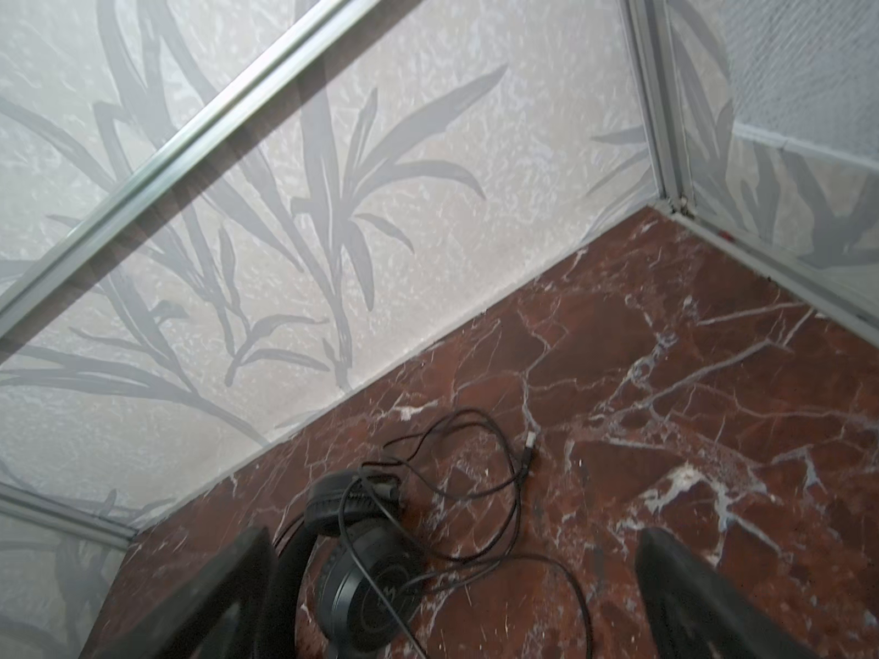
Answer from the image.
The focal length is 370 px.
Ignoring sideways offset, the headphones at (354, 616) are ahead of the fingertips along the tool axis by 11.1 cm.
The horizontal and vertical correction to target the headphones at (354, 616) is 7.4 cm to the left and 24.0 cm down.
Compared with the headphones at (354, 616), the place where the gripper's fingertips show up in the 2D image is higher.
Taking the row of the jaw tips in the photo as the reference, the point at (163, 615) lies below it.
